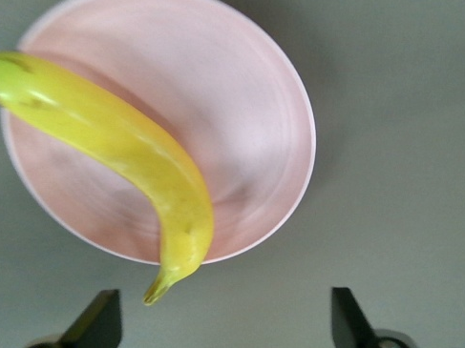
jaw alignment to the banana - left 9.5 cm; up 8.8 cm
the pink plate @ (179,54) left/right from fingers - left 3.3 cm
Image-frame vertical shift to point the jaws at the pink plate - up
the banana along-axis offset from the gripper tips - 4.8 cm
